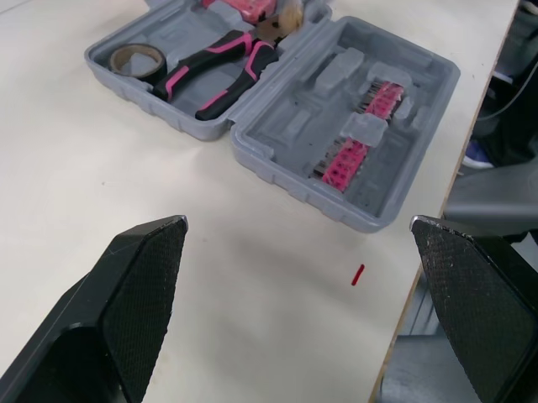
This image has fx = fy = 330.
[INFO] breadth of the tape roll at (123, 54): 4.3 centimeters.
[INFO] camera-to-tape roll at (123, 54) distance: 25.5 centimeters.
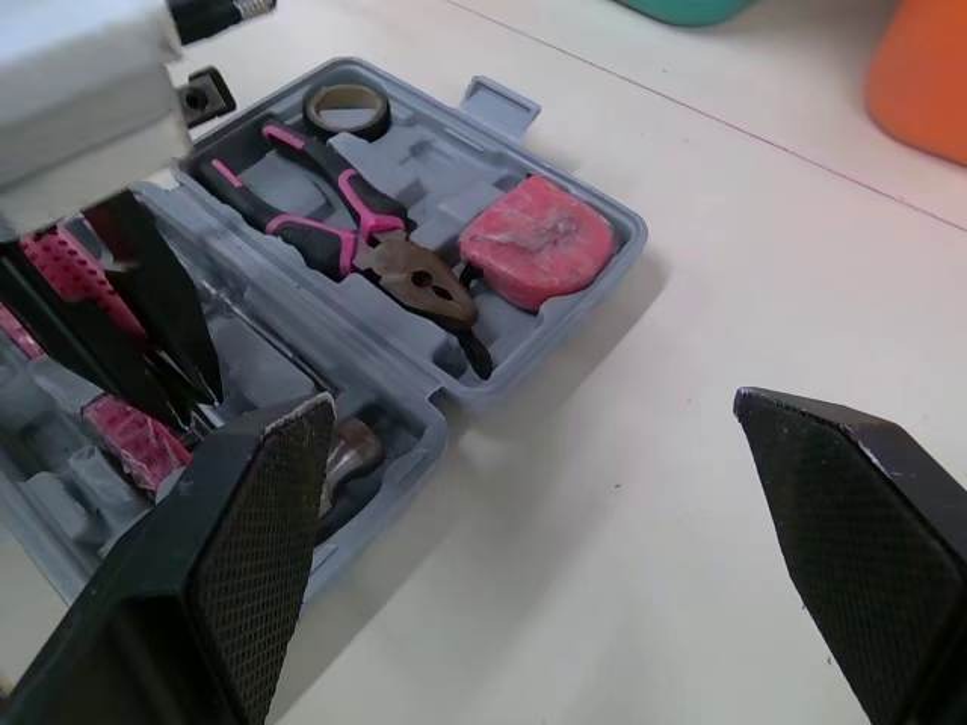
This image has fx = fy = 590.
[INFO] camera-to-tape roll at (354, 109) distance: 30.9 centimeters.
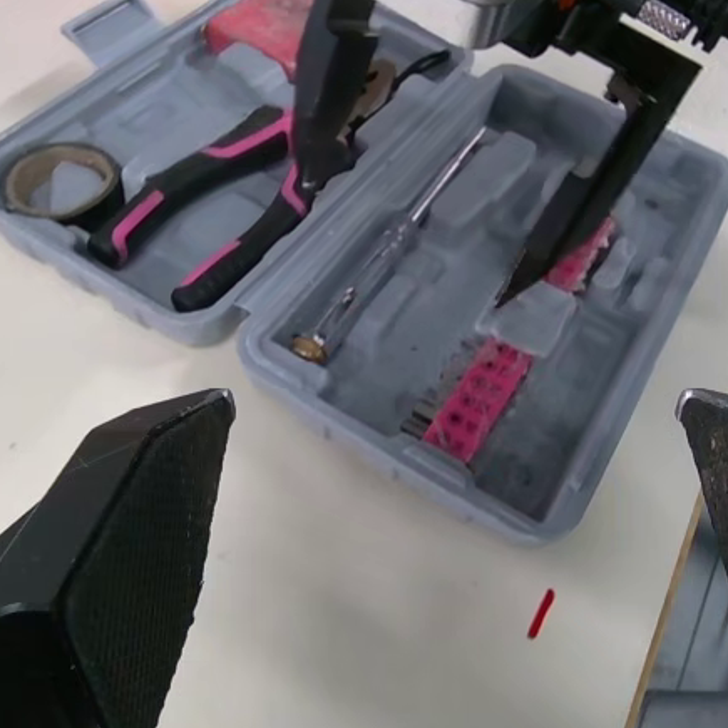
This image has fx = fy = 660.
[INFO] camera-to-tape roll at (34, 169) distance: 25.0 centimeters.
